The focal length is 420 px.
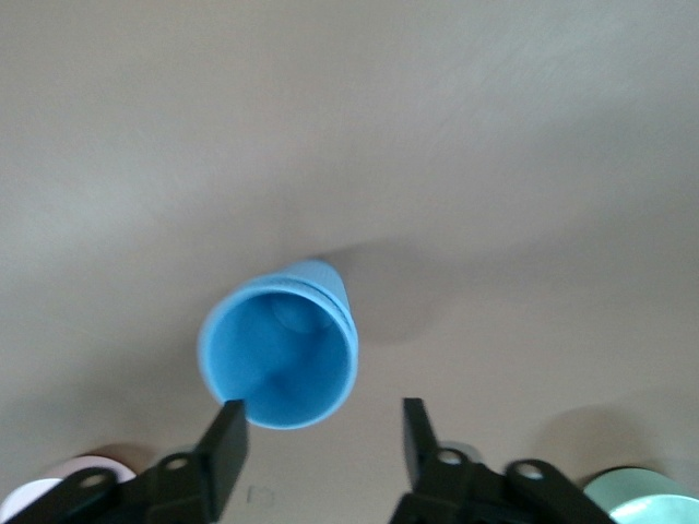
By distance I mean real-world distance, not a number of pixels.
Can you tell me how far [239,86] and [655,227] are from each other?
12.95 inches

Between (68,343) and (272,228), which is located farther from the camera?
(68,343)

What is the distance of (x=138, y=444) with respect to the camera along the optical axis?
38.7 centimetres

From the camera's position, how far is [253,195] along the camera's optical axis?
1.069 feet

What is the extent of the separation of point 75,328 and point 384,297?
0.266 m

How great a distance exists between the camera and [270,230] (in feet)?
1.090

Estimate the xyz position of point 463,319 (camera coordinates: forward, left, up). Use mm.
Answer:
(343, -90, -45)

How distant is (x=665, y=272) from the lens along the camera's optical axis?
325mm

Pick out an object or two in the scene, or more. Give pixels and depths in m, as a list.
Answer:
- pale green bowl (642,497): 0.332 m

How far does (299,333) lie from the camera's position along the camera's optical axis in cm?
33.6

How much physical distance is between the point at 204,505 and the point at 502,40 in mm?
320

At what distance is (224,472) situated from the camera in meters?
0.129

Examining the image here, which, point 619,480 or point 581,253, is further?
point 619,480

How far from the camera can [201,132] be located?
1.036 ft

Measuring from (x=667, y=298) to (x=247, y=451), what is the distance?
339 mm

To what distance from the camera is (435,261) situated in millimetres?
332

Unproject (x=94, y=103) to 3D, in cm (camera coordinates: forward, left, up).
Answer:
(31.3, 19.3, 12.0)

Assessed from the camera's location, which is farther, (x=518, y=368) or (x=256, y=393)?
(x=518, y=368)
